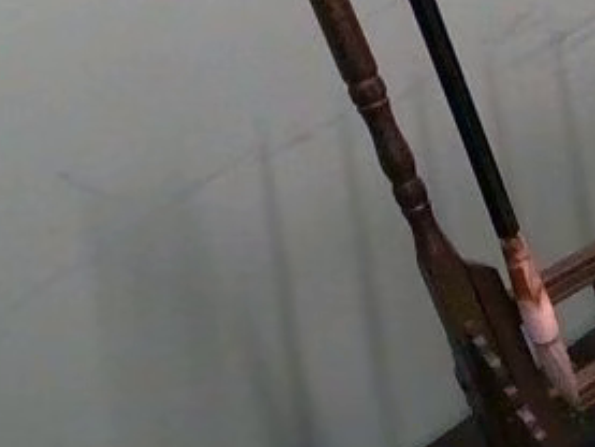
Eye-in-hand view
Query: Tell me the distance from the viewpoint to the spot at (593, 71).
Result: Approximately 36.0 centimetres.
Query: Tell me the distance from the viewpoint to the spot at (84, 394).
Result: Approximately 32.8 centimetres.
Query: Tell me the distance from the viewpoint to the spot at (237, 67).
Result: Approximately 32.3 centimetres.
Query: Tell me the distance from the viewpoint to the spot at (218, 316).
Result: Approximately 33.6 centimetres.
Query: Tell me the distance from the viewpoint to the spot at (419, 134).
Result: Approximately 33.9 centimetres.
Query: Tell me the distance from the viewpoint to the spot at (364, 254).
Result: Approximately 34.6 centimetres.
